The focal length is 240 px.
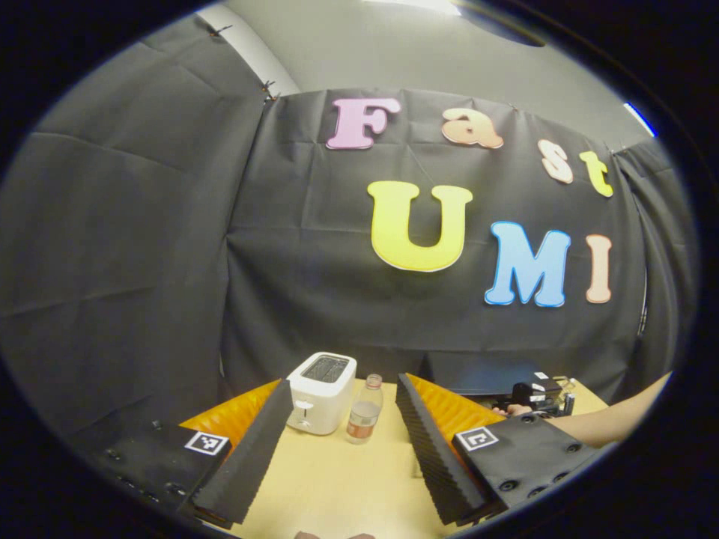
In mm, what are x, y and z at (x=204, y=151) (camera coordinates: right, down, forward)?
(-498, -450, 573)

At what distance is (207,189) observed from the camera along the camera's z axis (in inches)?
24.99

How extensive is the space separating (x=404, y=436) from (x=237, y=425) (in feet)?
1.977

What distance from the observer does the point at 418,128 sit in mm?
794

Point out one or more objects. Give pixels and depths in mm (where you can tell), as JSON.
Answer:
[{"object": "white toaster", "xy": [323, 384], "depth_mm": 475}, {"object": "small bottle", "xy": [365, 410], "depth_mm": 430}, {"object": "wooden table", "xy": [337, 478]}, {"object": "oven", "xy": [472, 375], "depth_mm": 497}, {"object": "forearm", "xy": [615, 419]}]

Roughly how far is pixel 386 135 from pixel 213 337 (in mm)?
1094

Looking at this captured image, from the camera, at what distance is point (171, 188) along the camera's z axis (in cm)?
48.8

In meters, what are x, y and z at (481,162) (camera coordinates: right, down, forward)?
(0.477, -0.465, 0.748)

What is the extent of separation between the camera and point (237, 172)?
765 millimetres

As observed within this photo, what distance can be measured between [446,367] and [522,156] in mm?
950

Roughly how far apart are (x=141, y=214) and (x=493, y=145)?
1.226m

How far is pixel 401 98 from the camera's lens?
2.638 feet

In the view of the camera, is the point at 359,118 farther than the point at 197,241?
Yes

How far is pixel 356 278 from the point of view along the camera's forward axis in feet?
2.614

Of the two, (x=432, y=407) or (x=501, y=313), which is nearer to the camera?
(x=432, y=407)

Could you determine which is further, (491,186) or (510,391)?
(491,186)

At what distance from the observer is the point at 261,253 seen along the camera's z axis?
31.86 inches

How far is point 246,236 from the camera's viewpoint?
2.648ft
